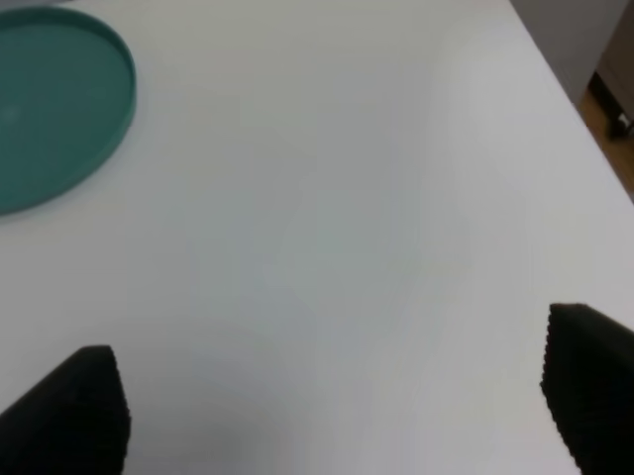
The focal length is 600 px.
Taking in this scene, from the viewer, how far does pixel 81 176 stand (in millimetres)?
475

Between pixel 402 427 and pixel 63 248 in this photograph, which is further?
pixel 63 248

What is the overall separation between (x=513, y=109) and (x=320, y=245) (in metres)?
0.211

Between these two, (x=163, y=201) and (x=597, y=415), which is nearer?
(x=597, y=415)

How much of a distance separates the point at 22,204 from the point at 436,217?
12.28 inches

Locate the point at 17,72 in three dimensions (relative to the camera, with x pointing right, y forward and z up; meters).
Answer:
(-0.270, 0.546, 0.148)

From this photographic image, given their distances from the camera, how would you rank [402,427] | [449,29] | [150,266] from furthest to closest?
[449,29] > [150,266] > [402,427]

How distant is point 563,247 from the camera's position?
0.436m

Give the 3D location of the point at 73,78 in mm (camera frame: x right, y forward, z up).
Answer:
(-217, 539, 141)

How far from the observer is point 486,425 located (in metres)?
0.370

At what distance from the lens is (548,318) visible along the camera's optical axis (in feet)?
1.345

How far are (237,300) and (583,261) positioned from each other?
245 millimetres

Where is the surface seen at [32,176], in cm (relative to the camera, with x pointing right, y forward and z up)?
(-22.7, 48.2, 4.9)

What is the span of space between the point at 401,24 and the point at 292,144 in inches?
7.02

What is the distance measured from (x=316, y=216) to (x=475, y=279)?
0.124 meters

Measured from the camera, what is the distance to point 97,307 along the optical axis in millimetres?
417

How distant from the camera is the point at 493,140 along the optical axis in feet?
1.618

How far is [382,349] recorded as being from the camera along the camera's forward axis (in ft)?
1.301

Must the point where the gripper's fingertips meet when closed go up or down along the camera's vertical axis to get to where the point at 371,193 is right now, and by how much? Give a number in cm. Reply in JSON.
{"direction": "up", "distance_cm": 6.5}

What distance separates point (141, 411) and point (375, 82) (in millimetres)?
331

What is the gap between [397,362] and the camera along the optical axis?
15.42 inches

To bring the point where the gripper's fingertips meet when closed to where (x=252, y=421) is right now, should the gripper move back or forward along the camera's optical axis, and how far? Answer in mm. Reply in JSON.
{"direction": "forward", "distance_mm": 253}

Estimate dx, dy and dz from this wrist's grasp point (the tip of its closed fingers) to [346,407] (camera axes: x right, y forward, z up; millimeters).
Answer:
(14, 257, -75)

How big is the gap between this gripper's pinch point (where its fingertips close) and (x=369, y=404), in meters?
0.269

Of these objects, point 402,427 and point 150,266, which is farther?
point 150,266

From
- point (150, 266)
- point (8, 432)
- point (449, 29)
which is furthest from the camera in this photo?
point (449, 29)

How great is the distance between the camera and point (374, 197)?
1.524 feet
